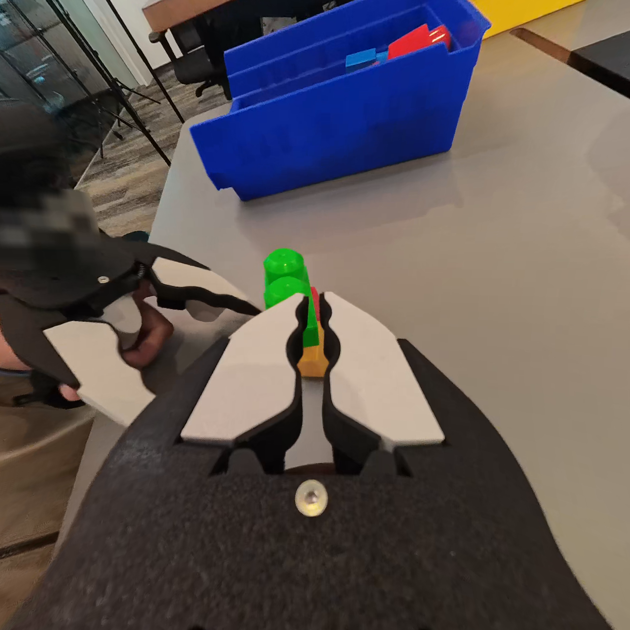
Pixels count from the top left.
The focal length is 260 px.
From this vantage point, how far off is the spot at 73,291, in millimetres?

Depth: 161 mm.

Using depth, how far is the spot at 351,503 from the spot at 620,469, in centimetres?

Straight line: 19.0 cm.

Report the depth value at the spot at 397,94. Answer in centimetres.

Around 25.0 cm.

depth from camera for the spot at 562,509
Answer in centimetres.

The spot at 562,509 sits about 14.1 cm away.

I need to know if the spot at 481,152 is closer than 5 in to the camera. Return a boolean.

False

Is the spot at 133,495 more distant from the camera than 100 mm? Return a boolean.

False

